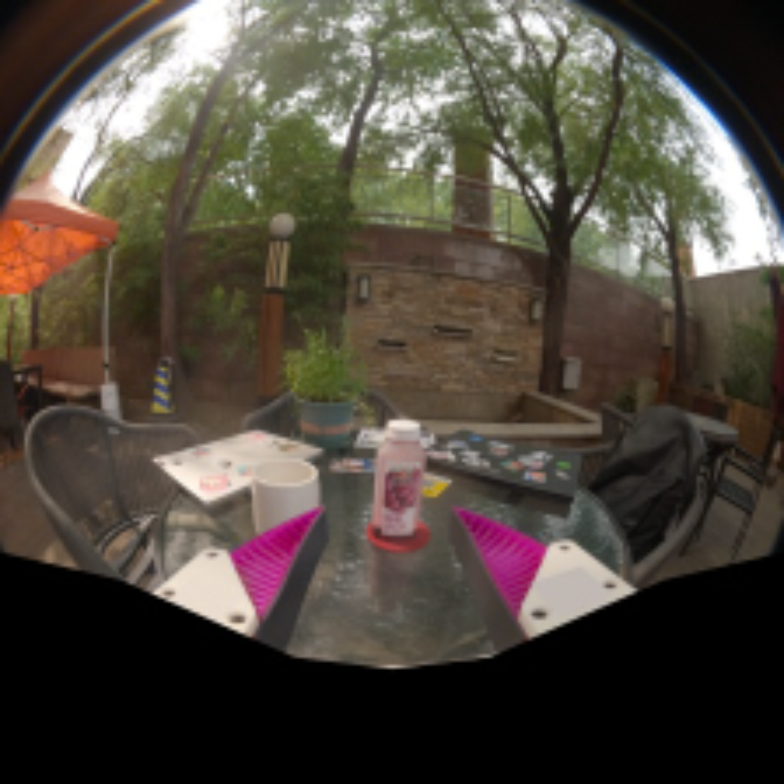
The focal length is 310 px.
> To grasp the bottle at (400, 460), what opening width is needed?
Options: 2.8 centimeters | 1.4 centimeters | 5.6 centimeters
5.6 centimeters
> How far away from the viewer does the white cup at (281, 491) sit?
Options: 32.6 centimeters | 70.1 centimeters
32.6 centimeters
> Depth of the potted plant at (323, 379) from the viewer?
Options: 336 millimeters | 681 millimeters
681 millimeters
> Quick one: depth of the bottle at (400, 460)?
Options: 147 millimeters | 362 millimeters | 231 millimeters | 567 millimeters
362 millimeters
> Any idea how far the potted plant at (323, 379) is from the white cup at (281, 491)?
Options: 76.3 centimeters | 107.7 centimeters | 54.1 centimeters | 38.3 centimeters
38.3 centimeters
